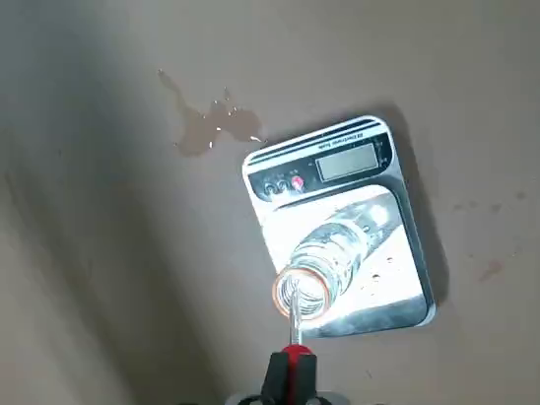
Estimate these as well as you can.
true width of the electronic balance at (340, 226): 5.5 in.
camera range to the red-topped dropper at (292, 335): 7.3 in.
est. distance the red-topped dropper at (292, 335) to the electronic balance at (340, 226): 6.6 in.
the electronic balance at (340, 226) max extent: 7.8 in.
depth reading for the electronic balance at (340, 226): 13.3 in.
